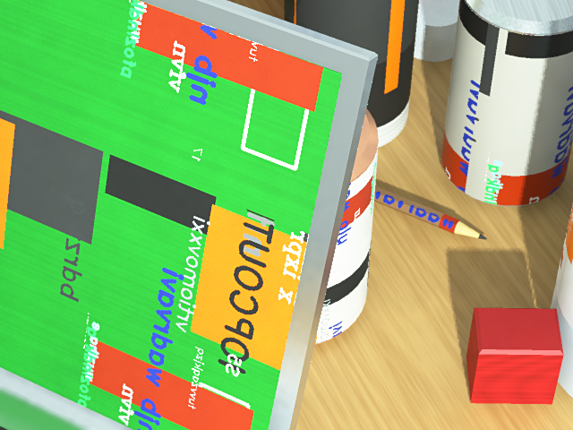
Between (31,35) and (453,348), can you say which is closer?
(31,35)

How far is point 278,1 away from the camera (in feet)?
2.919

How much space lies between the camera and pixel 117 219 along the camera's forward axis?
2.007 feet

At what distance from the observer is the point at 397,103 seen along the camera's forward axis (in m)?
0.791

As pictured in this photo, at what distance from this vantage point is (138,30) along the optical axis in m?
0.573

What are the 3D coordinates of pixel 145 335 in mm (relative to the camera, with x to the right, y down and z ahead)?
(-59, 50, 628)

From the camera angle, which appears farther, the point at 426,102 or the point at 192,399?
the point at 426,102

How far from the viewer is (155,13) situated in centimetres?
56.7

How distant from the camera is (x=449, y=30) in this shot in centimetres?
83.8

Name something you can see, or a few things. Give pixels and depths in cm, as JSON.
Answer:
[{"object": "block", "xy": [514, 356], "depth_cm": 66.1}]

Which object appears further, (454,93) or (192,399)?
(454,93)

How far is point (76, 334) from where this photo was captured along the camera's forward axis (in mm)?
645

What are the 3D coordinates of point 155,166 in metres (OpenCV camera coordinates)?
(-0.052, -0.019, 0.593)

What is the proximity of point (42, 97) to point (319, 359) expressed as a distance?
0.190m

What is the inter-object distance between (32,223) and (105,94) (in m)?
0.075

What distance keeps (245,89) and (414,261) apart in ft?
0.704

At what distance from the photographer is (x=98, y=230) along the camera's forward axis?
61.8 cm

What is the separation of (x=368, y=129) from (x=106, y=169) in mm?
120
